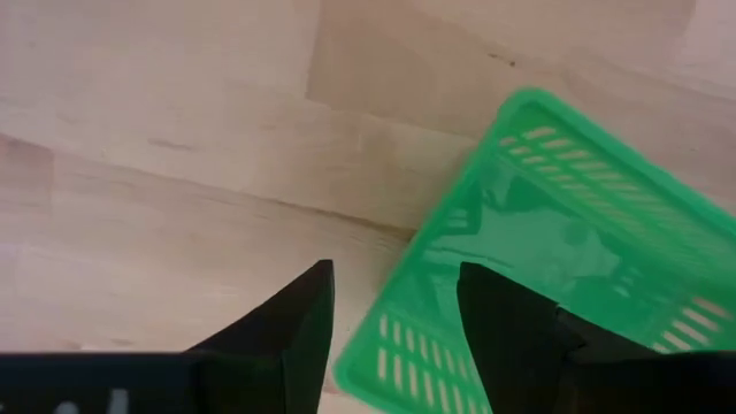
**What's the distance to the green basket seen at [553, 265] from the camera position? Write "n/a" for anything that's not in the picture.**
It's about 173 mm away.

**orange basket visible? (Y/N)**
N

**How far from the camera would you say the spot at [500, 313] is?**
The depth is 80 mm.

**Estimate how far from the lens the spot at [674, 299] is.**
Depth: 176 mm.

